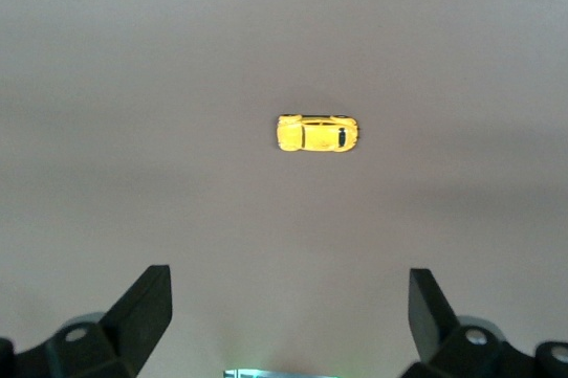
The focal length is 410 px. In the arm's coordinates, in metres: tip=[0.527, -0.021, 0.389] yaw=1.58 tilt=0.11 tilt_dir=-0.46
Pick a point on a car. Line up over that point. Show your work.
Car: at (323, 133)
Going straight down, the gripper lands at: (323, 111)
Error right in the picture ≈ 0.000 m
Error up in the picture ≈ -0.023 m
Picture right, in the arm's axes = (cos(yaw), sin(yaw)) = (cos(1.58), sin(1.58)) = (-0.009, 1.000)
Picture up, in the arm's axes = (-sin(yaw), cos(yaw)) = (-1.000, -0.009)
Move = error right × picture right + error up × picture up = 0.000 × (-0.009, 1.000) + (-0.023) × (-1.000, -0.009) = (0.023, 0.000) m
Goal = tip + move = (0.527, -0.021) + (0.023, 0.000) = (0.550, -0.021) m
Length of the move = √(0.023² + 0.000²) = 0.023 m
Lined up already (within 0.02 m)? 0.023 ≥ 0.02, so no
